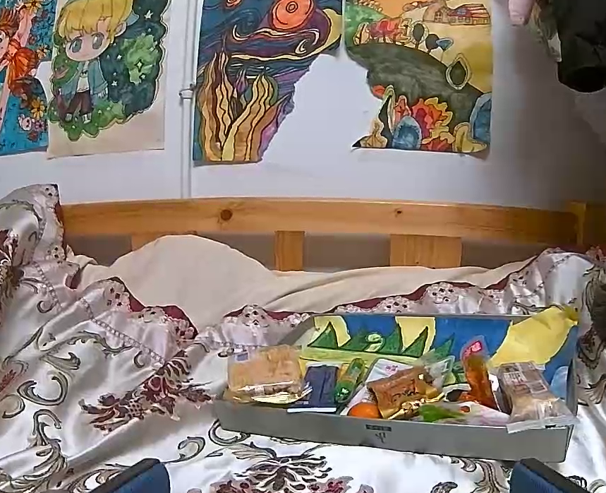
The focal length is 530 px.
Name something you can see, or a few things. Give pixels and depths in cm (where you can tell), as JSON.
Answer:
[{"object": "cream pillow", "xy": [207, 273], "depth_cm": 81.8}, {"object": "shallow grey cardboard box", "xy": [405, 437], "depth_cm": 42.9}, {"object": "biscuit pack", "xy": [265, 373], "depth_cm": 52.8}, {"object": "wooden bed rail", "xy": [306, 220], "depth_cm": 86.9}, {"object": "clear pastry pack", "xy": [528, 391]}, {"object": "gold-orange packet", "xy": [399, 390], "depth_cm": 48.2}]

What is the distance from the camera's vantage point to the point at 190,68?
0.92 meters

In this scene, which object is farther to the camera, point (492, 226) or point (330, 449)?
point (492, 226)

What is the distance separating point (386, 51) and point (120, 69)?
1.602 feet

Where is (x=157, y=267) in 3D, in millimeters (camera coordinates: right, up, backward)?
(-230, -28, -817)

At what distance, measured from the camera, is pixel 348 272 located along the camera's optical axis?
0.81 meters

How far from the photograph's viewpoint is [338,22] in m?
0.88

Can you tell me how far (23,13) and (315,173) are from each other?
2.384 ft

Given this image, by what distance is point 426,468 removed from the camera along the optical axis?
390 mm

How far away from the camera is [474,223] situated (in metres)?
0.84

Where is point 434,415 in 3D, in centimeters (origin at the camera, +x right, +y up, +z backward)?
(11.1, -14.1, -42.0)

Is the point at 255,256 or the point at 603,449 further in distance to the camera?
the point at 255,256

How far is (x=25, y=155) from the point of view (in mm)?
973

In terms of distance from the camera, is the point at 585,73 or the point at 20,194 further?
the point at 20,194

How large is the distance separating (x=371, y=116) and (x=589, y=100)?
37.0 cm

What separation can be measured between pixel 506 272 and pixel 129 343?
0.56 m

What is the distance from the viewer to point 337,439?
1.521 feet

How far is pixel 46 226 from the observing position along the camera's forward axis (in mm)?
802
